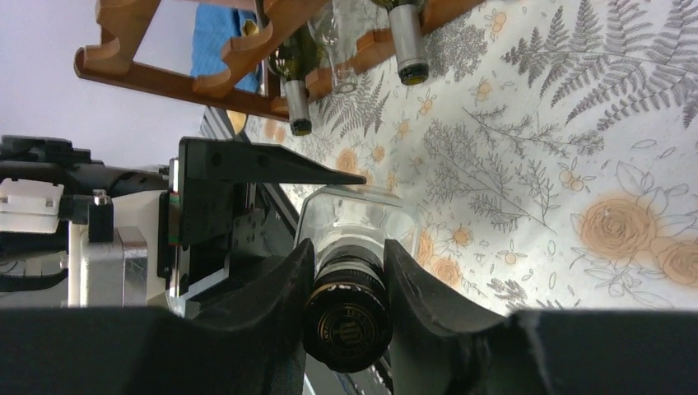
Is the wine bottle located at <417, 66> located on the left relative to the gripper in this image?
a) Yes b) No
b

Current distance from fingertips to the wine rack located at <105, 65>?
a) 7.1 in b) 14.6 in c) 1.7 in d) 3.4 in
b

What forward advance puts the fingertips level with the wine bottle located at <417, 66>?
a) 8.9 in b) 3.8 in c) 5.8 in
a

